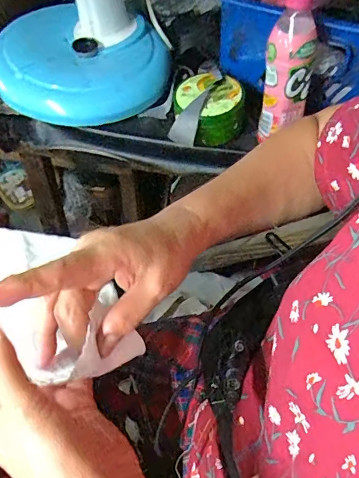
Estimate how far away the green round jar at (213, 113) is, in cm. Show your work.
Endpoints: (210, 71), (210, 147)
Actual size ≈ 11.3 cm
Apparent size = 147 - 71 = 76 px
Focal length ≈ 420 px
Depth = focal length · actual size / apparent size = 420 · 11.3 / 76 = 62.4 cm
